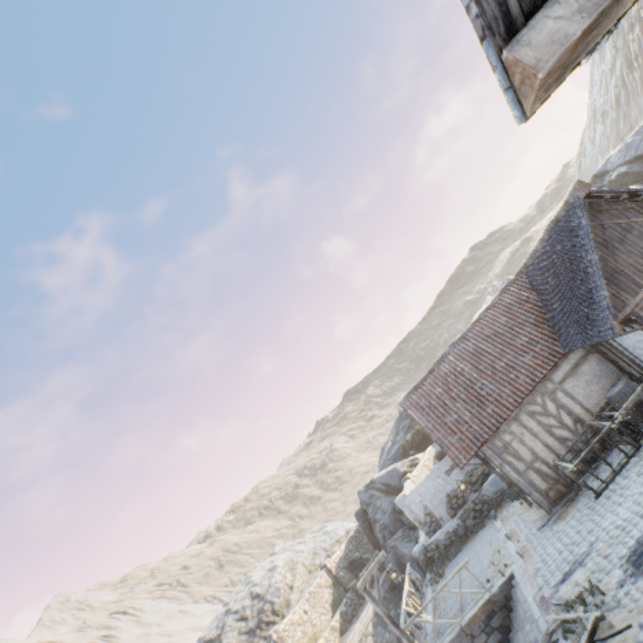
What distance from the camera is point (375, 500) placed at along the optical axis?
31.9 meters

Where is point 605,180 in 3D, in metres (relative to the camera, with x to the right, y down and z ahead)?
(19.27, -9.60, 28.57)

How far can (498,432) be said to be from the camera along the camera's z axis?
1506cm

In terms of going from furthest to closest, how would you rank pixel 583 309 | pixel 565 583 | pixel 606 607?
pixel 583 309 → pixel 565 583 → pixel 606 607

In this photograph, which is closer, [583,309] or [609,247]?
[609,247]

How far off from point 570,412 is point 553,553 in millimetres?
4477

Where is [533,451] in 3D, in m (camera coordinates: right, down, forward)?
(7.16, 4.31, 14.72)

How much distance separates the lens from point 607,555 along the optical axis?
10.2m

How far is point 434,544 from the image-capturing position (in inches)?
821

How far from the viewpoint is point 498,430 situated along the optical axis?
15064mm

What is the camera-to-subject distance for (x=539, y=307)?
16743mm

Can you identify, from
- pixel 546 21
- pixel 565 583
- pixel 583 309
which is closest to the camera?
pixel 546 21

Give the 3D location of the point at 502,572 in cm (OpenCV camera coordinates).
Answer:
(570, 781, 1399)

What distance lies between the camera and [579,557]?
11.2 m

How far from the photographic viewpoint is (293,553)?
40.1m

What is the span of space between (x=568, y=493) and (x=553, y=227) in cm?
863

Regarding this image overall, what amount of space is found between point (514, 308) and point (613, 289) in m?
6.31

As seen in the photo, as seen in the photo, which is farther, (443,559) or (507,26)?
(443,559)

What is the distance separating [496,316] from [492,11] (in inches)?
677

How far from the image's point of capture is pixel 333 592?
29.6 m

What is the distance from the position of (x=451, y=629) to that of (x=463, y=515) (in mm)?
6955

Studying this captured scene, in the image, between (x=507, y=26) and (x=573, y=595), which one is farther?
(x=573, y=595)

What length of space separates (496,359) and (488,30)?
52.5 ft
